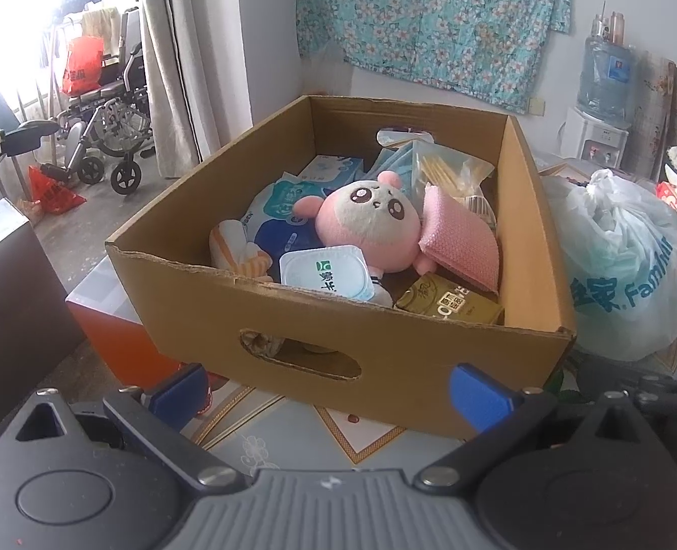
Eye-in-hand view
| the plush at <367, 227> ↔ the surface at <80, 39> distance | 197.5 centimeters |
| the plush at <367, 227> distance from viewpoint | 30.8 centimeters |
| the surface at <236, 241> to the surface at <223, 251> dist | 1.6 centimeters |
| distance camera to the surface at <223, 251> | 30.2 centimeters |
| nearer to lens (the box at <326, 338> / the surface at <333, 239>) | the box at <326, 338> |
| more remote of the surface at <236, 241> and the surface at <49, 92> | the surface at <49, 92> |
